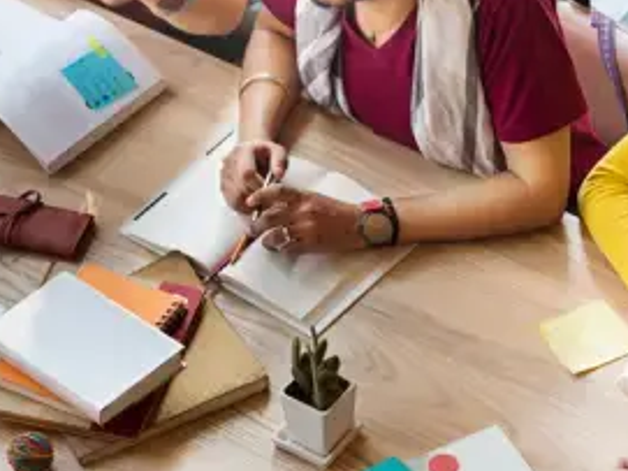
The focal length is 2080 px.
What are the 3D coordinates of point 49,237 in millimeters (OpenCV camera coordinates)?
(-369, 3, 2898)

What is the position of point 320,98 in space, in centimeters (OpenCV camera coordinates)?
(1, -20, 309)

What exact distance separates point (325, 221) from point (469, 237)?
20 centimetres

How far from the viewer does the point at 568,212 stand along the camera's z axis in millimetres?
2981

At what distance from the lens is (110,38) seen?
3.19 metres

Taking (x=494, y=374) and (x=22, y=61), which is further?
(x=22, y=61)

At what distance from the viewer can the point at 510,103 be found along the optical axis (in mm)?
2883

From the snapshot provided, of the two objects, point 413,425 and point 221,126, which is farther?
point 221,126

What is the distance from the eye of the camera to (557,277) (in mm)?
2825

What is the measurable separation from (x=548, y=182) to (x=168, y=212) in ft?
1.76

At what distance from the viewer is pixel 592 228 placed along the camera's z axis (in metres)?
2.83

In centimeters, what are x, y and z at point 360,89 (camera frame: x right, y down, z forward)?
(7, -21, 306)

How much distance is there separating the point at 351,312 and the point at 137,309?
0.28m

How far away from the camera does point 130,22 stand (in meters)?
3.29

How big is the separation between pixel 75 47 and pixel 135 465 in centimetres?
81

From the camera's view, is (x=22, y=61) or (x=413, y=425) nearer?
(x=413, y=425)

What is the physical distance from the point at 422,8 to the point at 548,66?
191mm

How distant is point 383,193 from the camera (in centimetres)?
296

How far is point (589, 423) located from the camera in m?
2.61

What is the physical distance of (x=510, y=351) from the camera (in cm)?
271

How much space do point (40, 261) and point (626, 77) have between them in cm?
89
